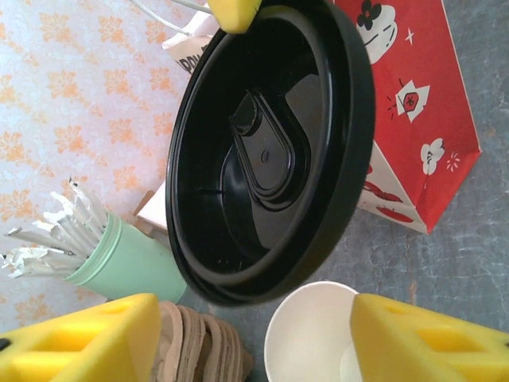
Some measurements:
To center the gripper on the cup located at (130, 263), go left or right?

left

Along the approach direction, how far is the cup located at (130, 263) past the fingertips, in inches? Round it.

11

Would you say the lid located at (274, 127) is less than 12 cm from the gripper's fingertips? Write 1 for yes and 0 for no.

1

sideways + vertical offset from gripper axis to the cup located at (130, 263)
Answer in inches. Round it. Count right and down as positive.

-7, 8

